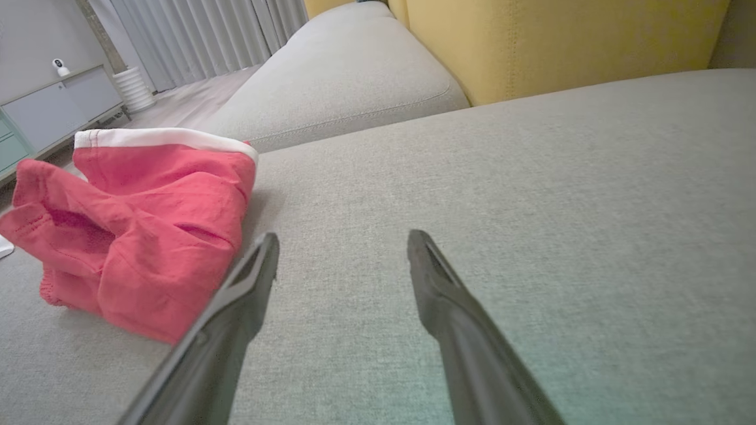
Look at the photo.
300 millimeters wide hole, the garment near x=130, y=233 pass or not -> Yes
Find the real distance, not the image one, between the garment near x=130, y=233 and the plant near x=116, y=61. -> 3794 millimeters
